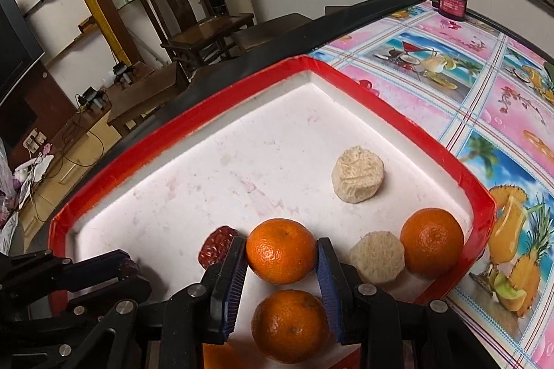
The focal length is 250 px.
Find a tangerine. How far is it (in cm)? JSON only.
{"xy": [280, 247], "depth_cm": 10.7}
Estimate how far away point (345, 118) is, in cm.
19.0
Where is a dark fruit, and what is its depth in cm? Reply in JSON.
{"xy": [213, 251], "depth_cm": 12.9}
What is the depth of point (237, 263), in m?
0.099
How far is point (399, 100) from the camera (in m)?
0.196
